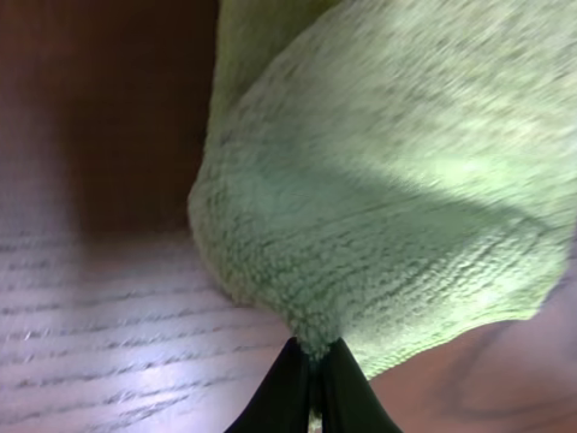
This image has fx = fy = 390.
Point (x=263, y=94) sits 11.4 cm from the camera.
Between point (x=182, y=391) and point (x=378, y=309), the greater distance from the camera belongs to point (x=182, y=391).
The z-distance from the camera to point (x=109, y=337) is 12.2 cm.
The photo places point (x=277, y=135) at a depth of 11.7 cm.
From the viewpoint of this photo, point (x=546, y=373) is 20.9 cm away.
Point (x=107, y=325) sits 12.1 cm from the camera.
